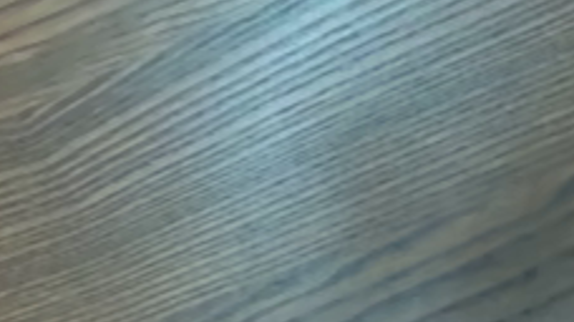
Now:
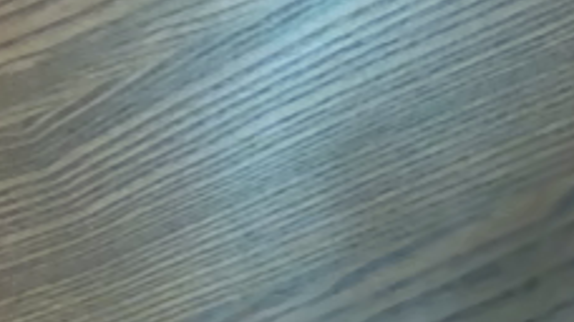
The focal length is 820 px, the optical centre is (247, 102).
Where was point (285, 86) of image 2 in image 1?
[283, 77]
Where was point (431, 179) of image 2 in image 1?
[429, 170]
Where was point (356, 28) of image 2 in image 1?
[354, 19]
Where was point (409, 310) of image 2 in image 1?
[407, 301]
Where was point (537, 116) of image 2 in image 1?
[535, 107]
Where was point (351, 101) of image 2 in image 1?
[349, 92]
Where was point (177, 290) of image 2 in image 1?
[175, 281]
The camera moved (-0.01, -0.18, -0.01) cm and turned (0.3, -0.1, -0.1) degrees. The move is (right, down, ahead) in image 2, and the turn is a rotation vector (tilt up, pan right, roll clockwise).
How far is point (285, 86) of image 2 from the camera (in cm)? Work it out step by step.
Same point in image 1: (283, 77)
Lens distortion: small
With the camera's turn undone = (283, 77) rotated by (-0.3, 0.1, 0.1) degrees = (284, 81)
Disparity in y = 81 - 86 = -5 px, too small to triangulate
Depth: about 28.5 cm
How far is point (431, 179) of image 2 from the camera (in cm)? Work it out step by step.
Same point in image 1: (429, 170)
Lens distortion: small
With the camera's turn undone = (429, 170) rotated by (-0.3, 0.1, 0.1) degrees = (430, 175)
Disparity in y = 175 - 179 = -4 px, too small to triangulate
Depth: about 27.5 cm
